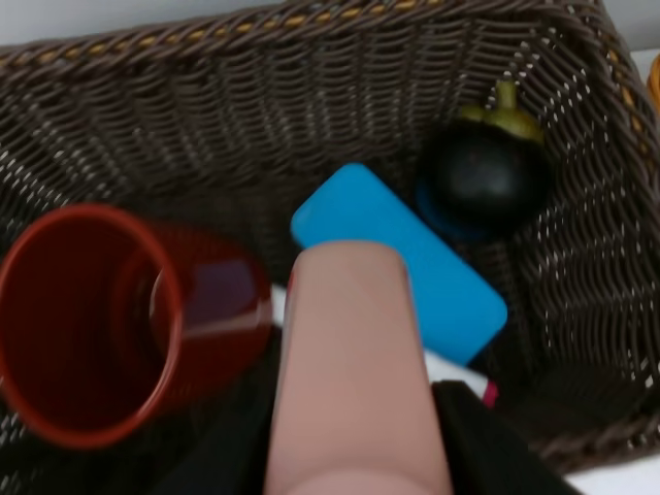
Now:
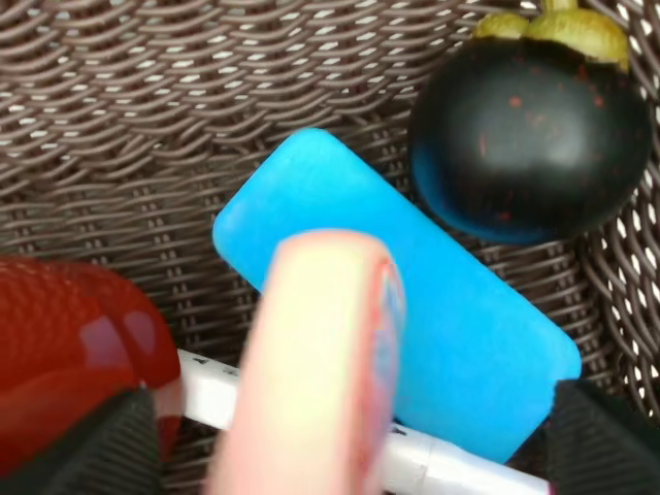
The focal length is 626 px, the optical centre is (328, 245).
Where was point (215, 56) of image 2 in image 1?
[305, 115]
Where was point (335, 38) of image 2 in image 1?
[374, 110]
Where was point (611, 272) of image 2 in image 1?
[533, 266]
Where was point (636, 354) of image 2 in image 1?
[546, 318]
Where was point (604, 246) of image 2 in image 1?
[530, 250]
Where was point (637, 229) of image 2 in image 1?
[547, 238]
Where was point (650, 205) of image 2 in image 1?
[555, 223]
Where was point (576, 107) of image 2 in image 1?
[505, 163]
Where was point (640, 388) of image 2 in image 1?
[548, 339]
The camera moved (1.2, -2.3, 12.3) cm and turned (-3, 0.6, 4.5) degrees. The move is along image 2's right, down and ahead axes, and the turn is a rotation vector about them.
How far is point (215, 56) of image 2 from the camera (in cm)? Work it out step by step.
Same point in image 1: (305, 115)
Lens distortion: small
Corrected for the turn = (305, 115) rotated by (3, -0.6, -4.5) degrees = (287, 83)
Disparity in x = 287 − 215 = 72 px
Pixels from centre = 287 − 328 = -41 px
Depth = (focal length × move right − pixels from centre × move ahead) ÷ disparity = (626 × 1.2 − (-41) × 12.3) ÷ 72 = (751.2 − (-504.3)) ÷ 72 = 1255.5 ÷ 72 = 17.4 cm
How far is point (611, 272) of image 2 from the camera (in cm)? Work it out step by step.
Same point in image 1: (533, 266)
Lens distortion: small
Corrected for the turn = (533, 266) rotated by (3, -0.6, -4.5) degrees = (526, 217)
Disparity in x = 526 − 611 = -85 px
Pixels from centre = 526 − 328 = 198 px
Depth = (focal length × move right − pixels from centre × move ahead) ÷ disparity = (626 × 1.2 − 198 × 12.3) ÷ (-85) = (751.2 − 2435.4) ÷ (-85) = -1684.2 ÷ (-85) = 19.8 cm
